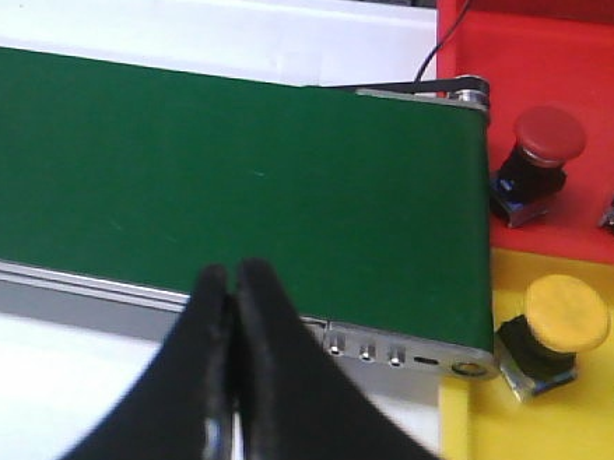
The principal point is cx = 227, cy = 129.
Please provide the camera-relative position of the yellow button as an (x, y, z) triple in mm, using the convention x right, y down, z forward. 156, 85, 321
